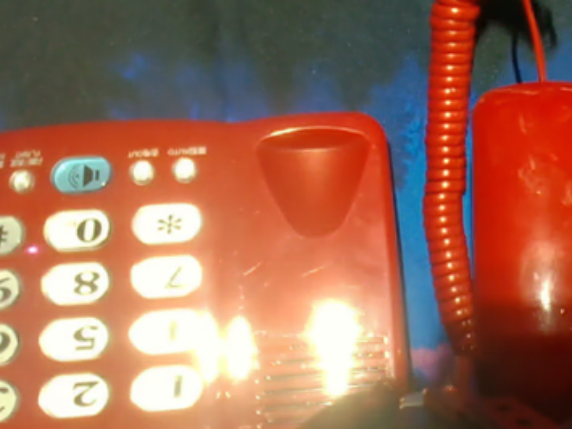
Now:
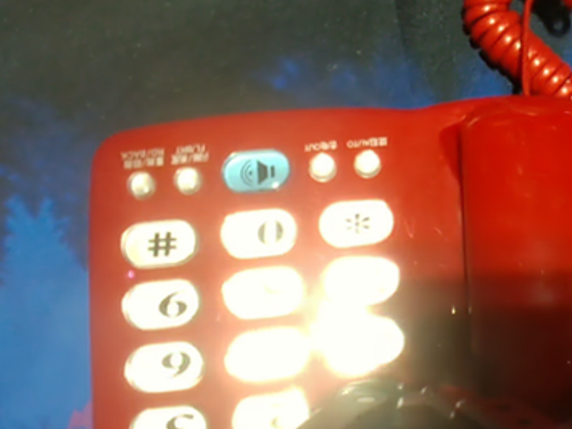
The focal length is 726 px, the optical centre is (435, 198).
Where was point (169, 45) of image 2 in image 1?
[30, 28]
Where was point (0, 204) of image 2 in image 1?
out of view
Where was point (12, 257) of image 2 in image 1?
out of view
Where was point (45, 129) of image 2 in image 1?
out of view
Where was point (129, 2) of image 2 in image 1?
out of view
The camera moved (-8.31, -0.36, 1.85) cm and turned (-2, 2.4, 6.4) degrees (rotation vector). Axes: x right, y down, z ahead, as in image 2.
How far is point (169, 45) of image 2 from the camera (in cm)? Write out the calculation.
Match in image 1: (30, 28)
Lens distortion: small
Without the rotation = (30, 28) rotated by (2, -2.4, -6.4) degrees = (-33, 46)
Parallax in x = -33 - 169 = -202 px
Pixels from centre = -33 - 435 = -468 px
Depth = (focal length * move right - pixels from centre * move ahead) / parallax = (726 * (-8.31) - (-468) * 1.85) / (-202) = (-6033.06 - (-865.8)) / (-202) = -5167.26 / (-202) = 25.6 cm
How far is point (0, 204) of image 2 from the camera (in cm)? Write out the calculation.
Match in image 1: out of view, so can't triangulate
Depth by eye: about 25.6 cm
